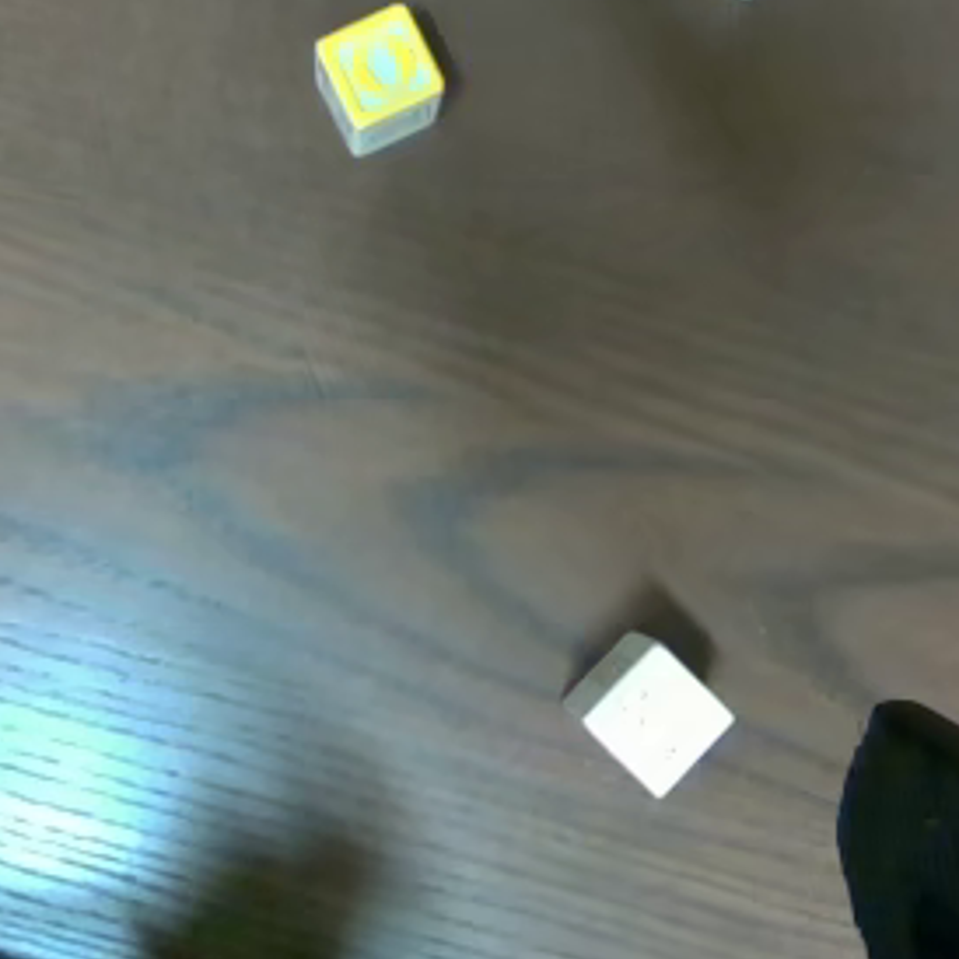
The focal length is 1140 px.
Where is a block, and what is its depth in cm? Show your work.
Location: (642, 705)
Edges: (609, 752), (688, 673)
Apparent size = √((688 − 609)² + (752 − 673)²) = 112 px
True size ≈ 3.1 cm
Depth = focal length × true size ÷ apparent size = 1140 × 3.1 ÷ 112 = 31.6 cm
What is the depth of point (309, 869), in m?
0.332
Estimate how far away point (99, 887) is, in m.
0.332
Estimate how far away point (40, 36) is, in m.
0.367
